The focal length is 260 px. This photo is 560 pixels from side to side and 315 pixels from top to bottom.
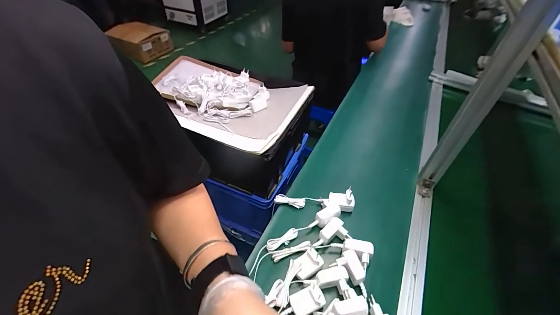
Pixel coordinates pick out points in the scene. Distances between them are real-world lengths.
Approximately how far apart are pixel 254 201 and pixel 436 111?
36.27 inches

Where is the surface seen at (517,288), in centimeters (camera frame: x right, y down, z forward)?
(70.0, 38.6, 75.1)

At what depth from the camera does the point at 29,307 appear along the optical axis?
0.474 feet

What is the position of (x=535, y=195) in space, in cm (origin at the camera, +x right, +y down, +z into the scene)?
(115.2, 17.2, 114.9)

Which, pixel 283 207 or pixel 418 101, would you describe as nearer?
pixel 283 207

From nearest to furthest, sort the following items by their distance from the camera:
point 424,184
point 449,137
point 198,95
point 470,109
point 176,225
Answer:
1. point 176,225
2. point 470,109
3. point 449,137
4. point 424,184
5. point 198,95

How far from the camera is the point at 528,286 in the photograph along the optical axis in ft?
2.419

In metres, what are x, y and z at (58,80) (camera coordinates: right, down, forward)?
(-0.132, -0.046, 0.151)

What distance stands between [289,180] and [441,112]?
0.759 m

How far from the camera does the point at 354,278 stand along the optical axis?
1.589ft

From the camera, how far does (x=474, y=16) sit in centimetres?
209.6

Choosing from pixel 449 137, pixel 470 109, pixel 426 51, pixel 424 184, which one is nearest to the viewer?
pixel 470 109

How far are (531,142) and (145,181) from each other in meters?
1.458

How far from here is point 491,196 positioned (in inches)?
48.90

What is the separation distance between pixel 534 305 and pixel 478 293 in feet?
0.467

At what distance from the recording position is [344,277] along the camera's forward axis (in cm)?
48.3

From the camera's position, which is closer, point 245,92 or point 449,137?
point 449,137

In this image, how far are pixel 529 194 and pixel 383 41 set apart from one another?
988mm

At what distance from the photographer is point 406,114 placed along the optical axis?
3.265ft

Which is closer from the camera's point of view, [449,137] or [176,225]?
[176,225]

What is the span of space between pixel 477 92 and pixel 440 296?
59.3 cm

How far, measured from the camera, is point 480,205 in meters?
0.715

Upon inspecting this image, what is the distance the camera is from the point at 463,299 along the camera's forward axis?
74.1 centimetres
